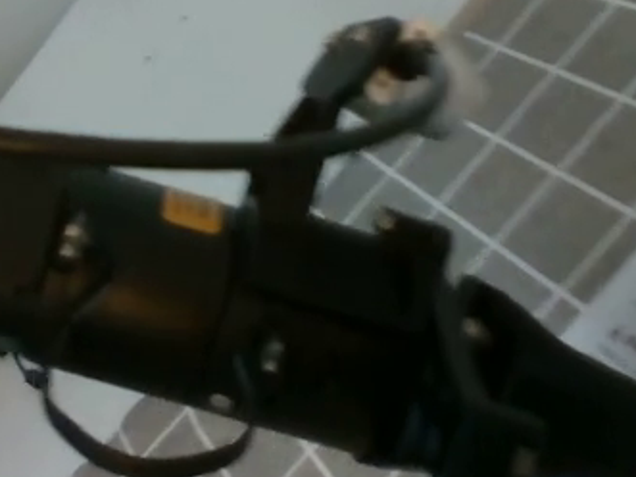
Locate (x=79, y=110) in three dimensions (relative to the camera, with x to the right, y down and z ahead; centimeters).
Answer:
(-19.8, -10.7, 96.0)

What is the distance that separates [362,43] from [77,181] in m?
0.090

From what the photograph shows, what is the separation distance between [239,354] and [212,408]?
0.020 meters

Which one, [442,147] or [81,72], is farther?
[81,72]

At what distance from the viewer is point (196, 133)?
776 millimetres

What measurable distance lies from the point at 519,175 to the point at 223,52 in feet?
1.166

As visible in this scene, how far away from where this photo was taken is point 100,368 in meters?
0.302

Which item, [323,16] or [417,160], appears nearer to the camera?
[417,160]

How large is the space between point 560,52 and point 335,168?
13.4cm

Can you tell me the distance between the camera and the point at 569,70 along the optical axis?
0.540 meters

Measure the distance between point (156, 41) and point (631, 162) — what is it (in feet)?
1.745

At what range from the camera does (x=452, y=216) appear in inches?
21.06

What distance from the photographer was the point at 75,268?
0.958ft

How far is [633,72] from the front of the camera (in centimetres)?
51.0

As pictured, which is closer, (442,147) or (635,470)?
(635,470)

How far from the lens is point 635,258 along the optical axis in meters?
0.446

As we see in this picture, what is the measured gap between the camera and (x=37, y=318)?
29.1cm

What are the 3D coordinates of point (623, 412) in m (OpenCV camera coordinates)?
(0.085, 0.049, 0.338)

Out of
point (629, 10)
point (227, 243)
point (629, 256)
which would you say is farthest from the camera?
point (629, 10)

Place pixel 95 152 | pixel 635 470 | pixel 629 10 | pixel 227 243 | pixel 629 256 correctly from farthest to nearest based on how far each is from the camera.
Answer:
pixel 629 10 → pixel 629 256 → pixel 635 470 → pixel 227 243 → pixel 95 152

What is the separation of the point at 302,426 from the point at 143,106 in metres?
0.589

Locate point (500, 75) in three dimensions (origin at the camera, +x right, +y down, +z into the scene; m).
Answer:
(0.087, -0.078, 0.574)

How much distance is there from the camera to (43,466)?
656 mm
